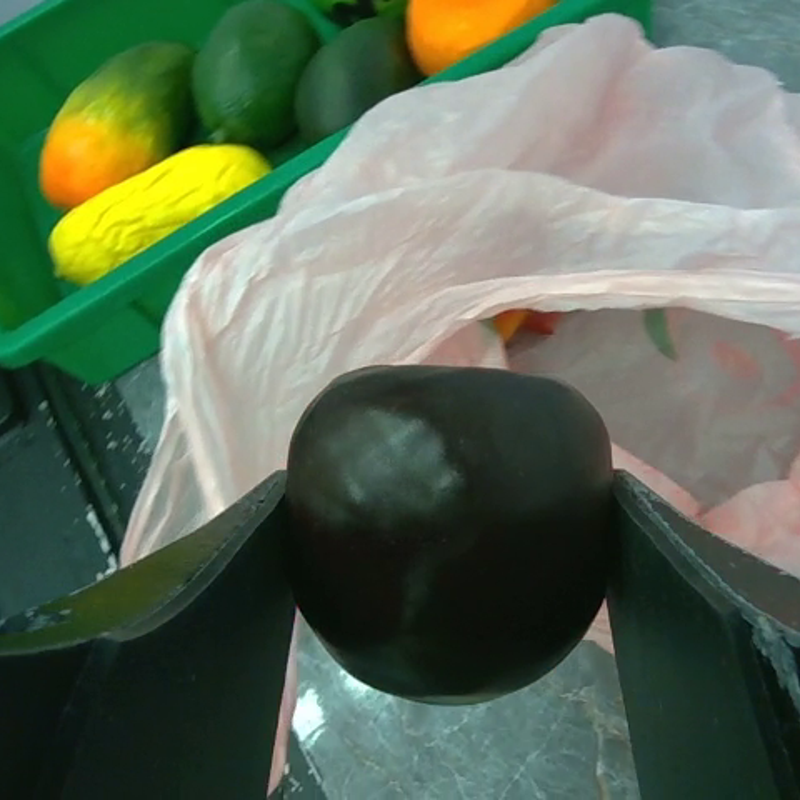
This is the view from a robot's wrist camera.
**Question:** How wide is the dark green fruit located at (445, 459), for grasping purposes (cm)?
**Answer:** ~5.4 cm

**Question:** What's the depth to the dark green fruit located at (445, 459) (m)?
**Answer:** ~0.111 m

